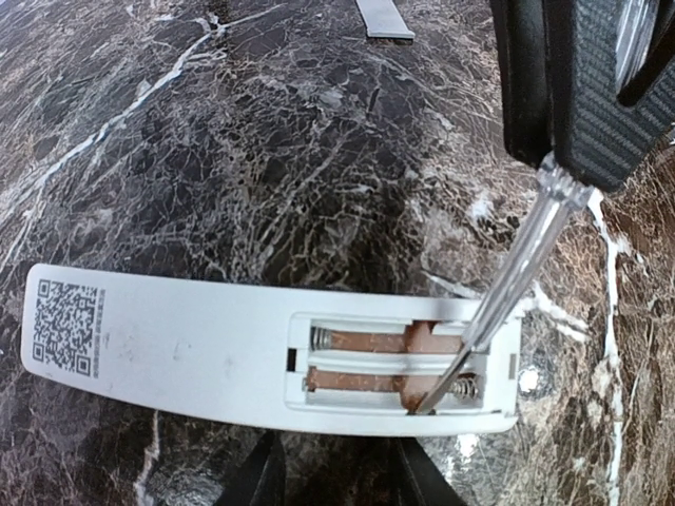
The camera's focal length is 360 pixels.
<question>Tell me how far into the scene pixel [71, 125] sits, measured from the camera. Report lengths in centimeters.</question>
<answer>approx. 14.3 cm</answer>
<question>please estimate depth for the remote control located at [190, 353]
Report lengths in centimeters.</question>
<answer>approx. 8.3 cm</answer>
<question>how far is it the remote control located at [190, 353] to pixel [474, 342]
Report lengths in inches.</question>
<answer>approx. 2.6 in</answer>
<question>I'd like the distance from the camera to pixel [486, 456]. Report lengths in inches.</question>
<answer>approx. 3.8 in</answer>
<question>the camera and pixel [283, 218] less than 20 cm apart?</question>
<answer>yep</answer>
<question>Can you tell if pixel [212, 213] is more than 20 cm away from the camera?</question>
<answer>nope</answer>
